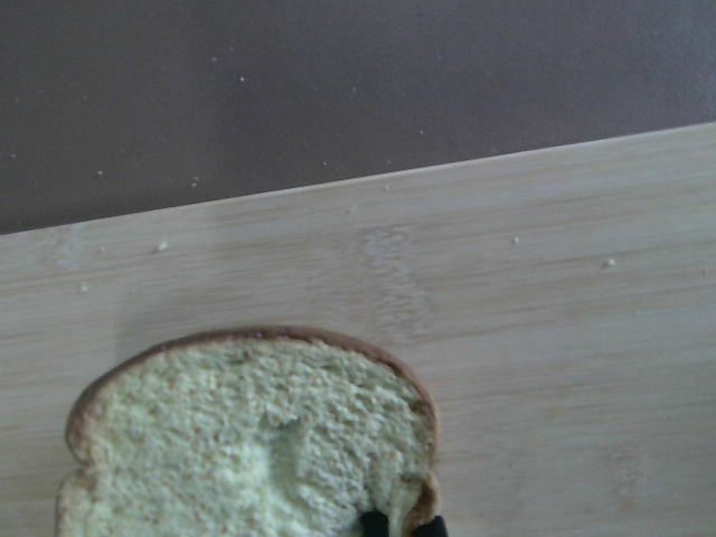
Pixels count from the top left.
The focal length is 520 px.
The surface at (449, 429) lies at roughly 17.0 centimeters from the camera.
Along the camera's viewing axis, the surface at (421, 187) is 17.2 centimeters out.
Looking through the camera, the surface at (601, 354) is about 16.6 centimeters away.
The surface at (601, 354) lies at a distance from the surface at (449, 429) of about 5.4 centimeters.
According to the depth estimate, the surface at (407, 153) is 18.6 centimeters from the camera.
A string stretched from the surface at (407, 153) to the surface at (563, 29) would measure 6.9 centimeters.
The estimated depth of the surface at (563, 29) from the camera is 18.2 centimeters.
